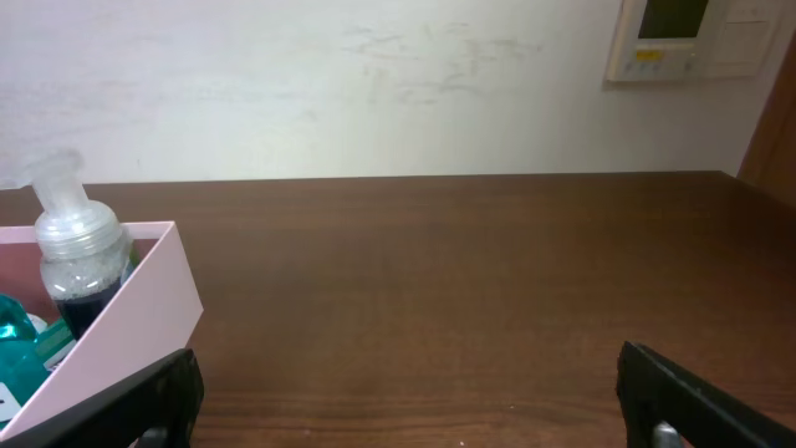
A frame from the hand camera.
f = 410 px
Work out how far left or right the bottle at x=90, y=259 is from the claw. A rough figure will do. 0.19 meters left
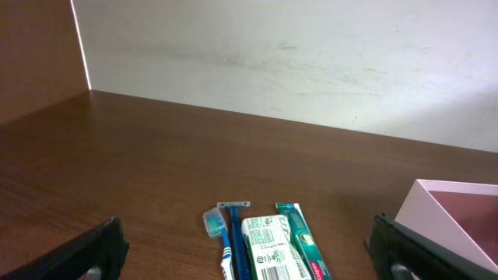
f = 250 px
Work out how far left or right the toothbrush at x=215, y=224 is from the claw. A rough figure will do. 0.04 meters left
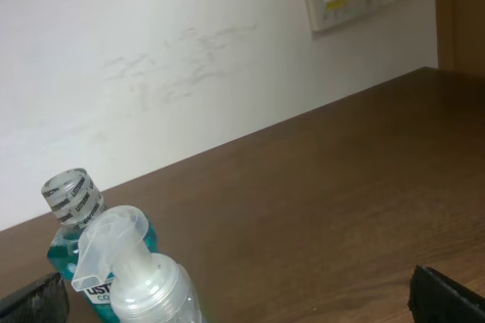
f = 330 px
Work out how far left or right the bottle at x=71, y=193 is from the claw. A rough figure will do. 0.10 meters left
